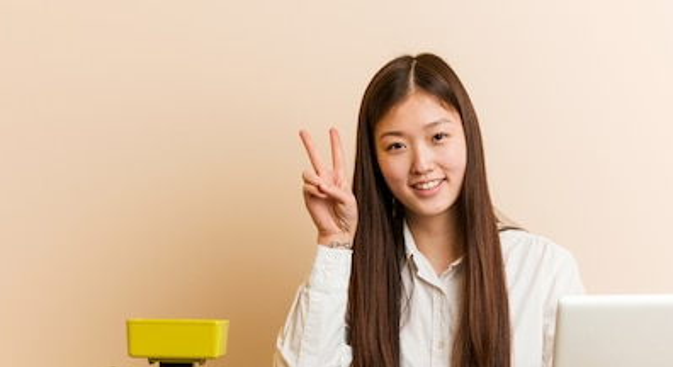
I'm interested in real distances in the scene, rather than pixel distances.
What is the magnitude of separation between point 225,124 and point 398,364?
901 mm

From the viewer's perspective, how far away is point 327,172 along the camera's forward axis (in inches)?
116

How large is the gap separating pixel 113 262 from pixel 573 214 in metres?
1.22

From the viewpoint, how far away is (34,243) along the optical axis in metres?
3.56

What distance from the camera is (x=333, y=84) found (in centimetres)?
358

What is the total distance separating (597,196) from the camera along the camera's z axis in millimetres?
3600

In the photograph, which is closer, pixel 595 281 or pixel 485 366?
pixel 485 366

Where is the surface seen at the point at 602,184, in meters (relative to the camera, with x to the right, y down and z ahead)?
(0.70, 0.00, 3.60)

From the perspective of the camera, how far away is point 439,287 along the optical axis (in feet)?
10.0

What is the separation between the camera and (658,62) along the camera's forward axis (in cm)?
361

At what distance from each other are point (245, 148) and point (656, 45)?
3.67ft

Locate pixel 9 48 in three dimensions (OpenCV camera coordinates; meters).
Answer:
(-0.86, -0.35, 3.57)

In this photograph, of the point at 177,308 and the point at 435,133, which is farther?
the point at 177,308

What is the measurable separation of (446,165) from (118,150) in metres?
1.00

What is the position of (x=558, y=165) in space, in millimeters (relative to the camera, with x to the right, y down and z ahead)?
(585, -47, 3593)

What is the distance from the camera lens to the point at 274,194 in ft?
11.8

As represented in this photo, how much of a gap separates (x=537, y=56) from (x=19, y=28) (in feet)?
4.47

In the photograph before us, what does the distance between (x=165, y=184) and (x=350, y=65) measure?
579 mm

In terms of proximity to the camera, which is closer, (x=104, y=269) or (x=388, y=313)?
(x=388, y=313)

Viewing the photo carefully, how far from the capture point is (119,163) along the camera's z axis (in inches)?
141

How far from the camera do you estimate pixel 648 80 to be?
3.61 meters
